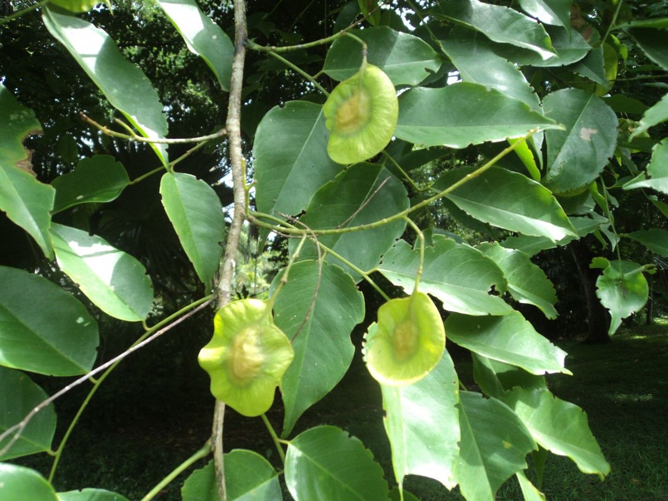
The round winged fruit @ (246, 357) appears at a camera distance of 29.9cm.
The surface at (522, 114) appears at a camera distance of 38.9cm.
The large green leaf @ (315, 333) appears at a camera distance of 37.0cm.
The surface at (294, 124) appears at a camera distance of 42.9cm.
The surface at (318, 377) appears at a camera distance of 36.2cm.
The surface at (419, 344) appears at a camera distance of 29.7cm.
